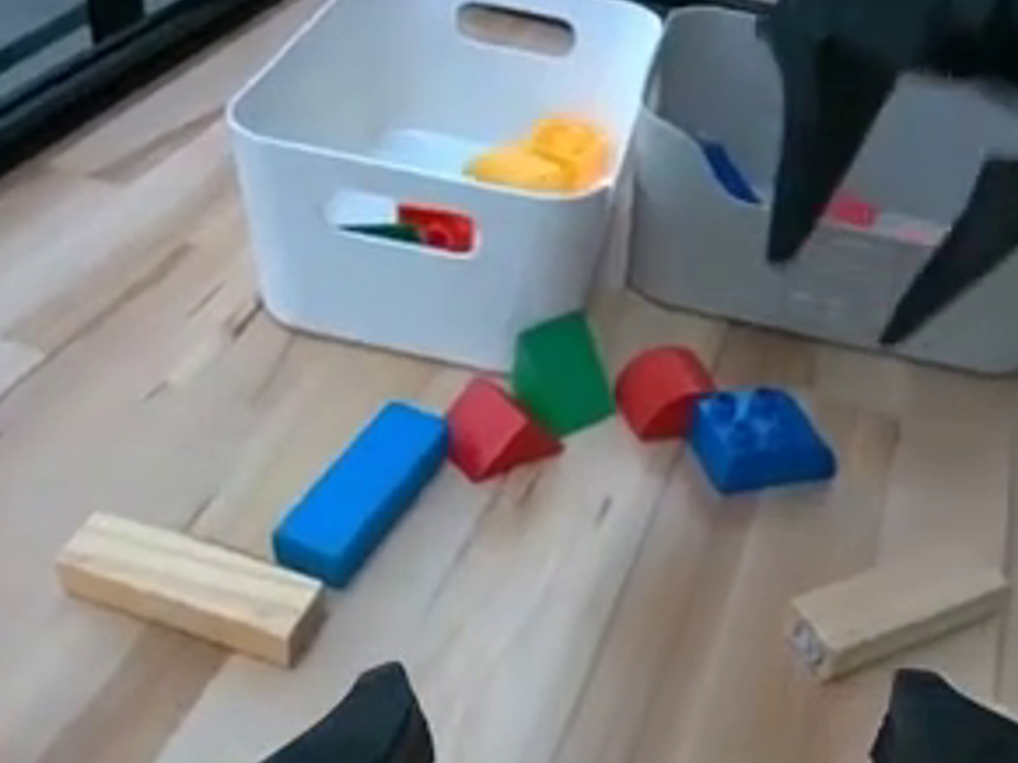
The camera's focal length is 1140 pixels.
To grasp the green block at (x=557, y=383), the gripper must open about 34 mm.
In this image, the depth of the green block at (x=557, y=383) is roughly 418 mm.
